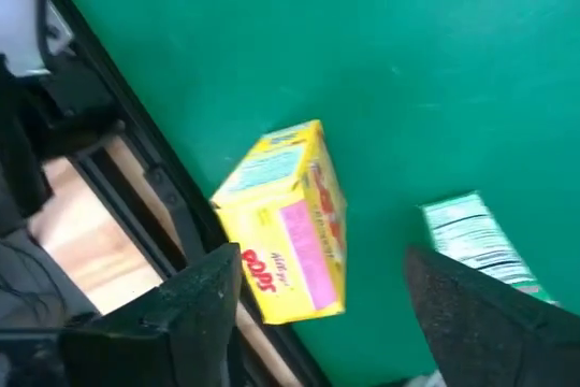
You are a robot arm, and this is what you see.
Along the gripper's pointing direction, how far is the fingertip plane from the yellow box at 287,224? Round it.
Around 0.05 m.

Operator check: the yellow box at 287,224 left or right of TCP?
Left.

